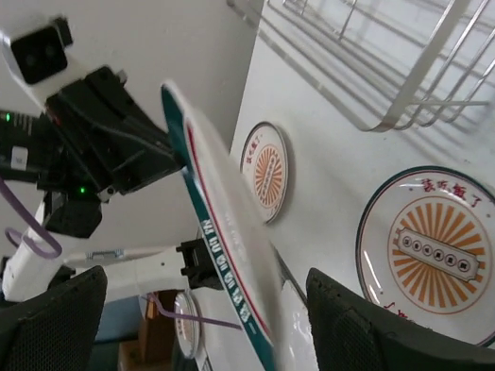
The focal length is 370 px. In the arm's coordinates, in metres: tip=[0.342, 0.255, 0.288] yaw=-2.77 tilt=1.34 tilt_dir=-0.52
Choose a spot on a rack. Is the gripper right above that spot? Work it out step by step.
Rack: at (396, 63)
Where the gripper would land: right of the image
Offset right in the image ~ -0.164 m
Offset up in the image ~ 0.191 m
Image right, in the arm's axes = (cos(yaw), sin(yaw)) = (cos(-2.77), sin(-2.77)) = (-0.932, -0.363)
Image up, in the arm's axes = (-sin(yaw), cos(yaw)) = (0.363, -0.932)
Move = offset right * image right + offset up * image up = -0.164 * (-0.932, -0.363) + 0.191 * (0.363, -0.932) = (0.222, -0.118) m
Goal = tip + move = (0.342, 0.255) + (0.222, -0.118) = (0.564, 0.137) m
Distance to move = sqrt(0.222**2 + (-0.118)**2) = 0.251 m
Lined up (within 0.02 m)? 0.251 >= 0.02, so no
